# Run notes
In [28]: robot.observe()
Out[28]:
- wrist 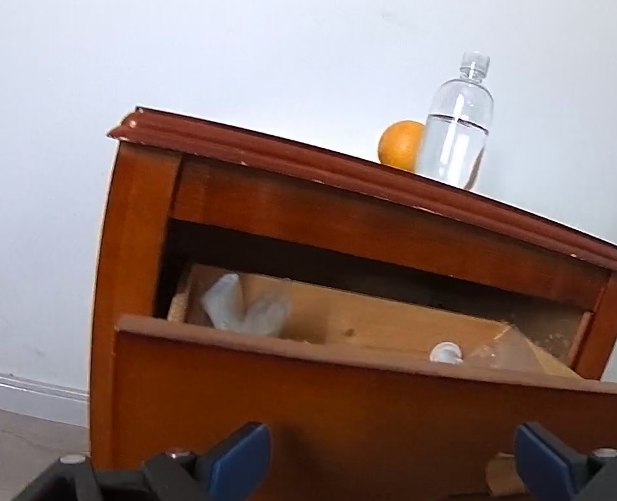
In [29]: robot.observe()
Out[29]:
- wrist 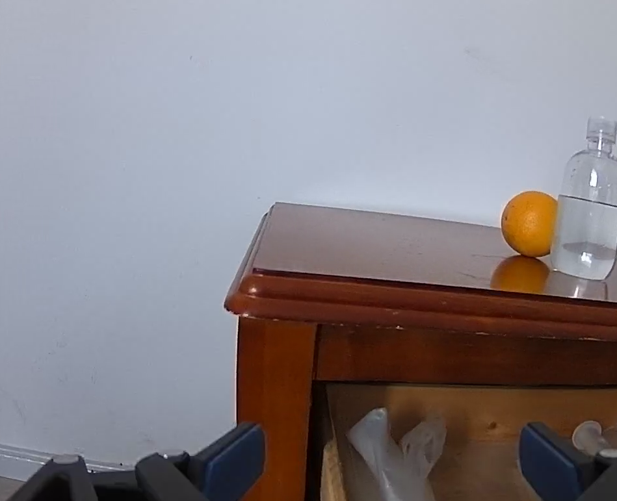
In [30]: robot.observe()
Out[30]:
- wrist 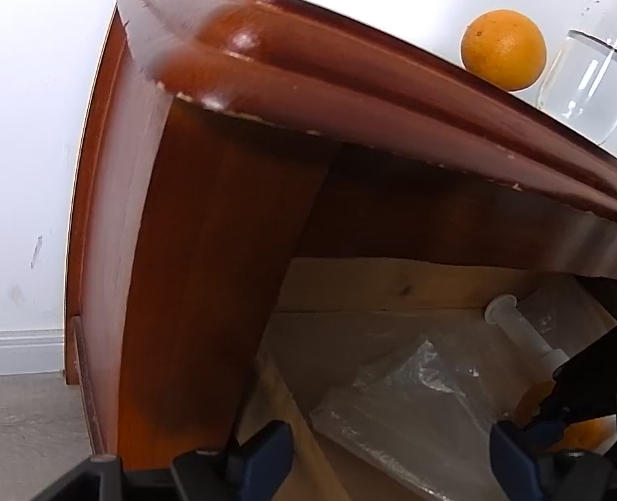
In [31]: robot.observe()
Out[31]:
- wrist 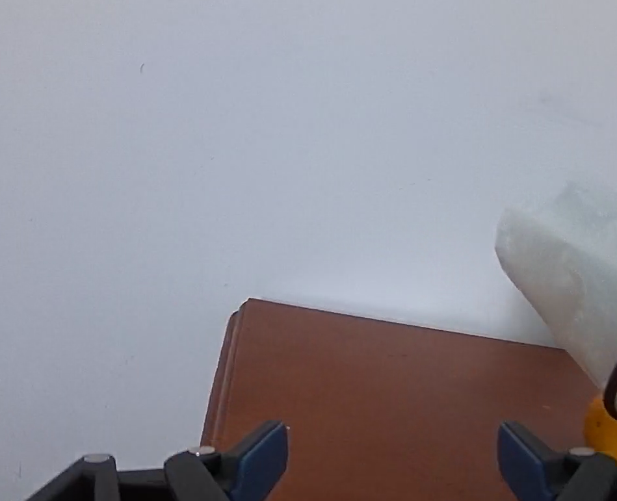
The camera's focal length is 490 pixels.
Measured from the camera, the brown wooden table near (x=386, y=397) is 12 inches away.
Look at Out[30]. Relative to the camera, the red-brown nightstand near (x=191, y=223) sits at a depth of 5 inches.
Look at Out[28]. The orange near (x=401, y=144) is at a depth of 19 inches.
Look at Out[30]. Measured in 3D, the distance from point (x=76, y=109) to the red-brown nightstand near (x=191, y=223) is 16 inches.
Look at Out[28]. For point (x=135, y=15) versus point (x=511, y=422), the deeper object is point (x=135, y=15).
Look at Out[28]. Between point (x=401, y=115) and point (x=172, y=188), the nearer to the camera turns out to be point (x=172, y=188).
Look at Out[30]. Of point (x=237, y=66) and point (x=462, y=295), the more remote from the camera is point (x=462, y=295).
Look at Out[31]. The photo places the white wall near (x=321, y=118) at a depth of 17 inches.
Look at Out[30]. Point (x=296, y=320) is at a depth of 12 inches.
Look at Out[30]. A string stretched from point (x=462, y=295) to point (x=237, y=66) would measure 14 inches.
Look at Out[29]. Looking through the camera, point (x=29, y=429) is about 28 inches away.
